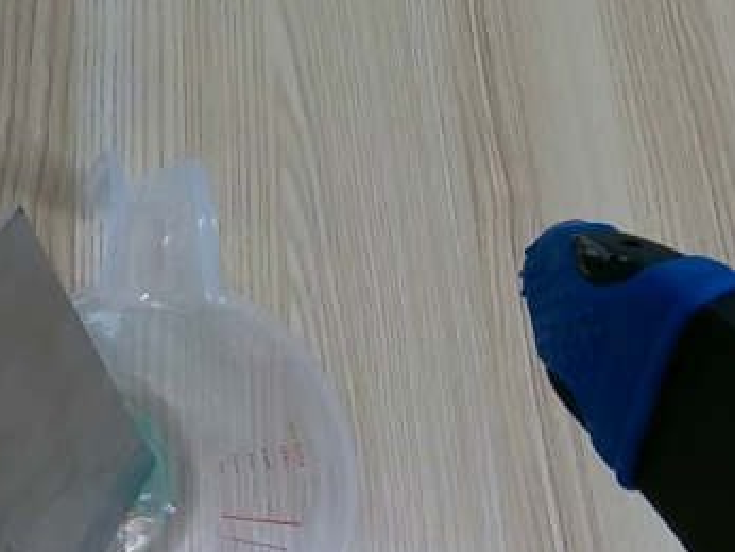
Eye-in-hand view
The distance from the camera to point 272,516 is 21.9 cm.
From where the picture was taken, point 357,364 is about 30.4 cm away.
From where the picture was taken, point 557,440 is about 33.7 cm away.
The z-distance from the camera to point 580,308 is 10.2 cm.
From where the picture was taken, point 614,525 is about 33.9 cm away.
Straight-line distance, point 557,440 to point 436,198: 10.5 cm.
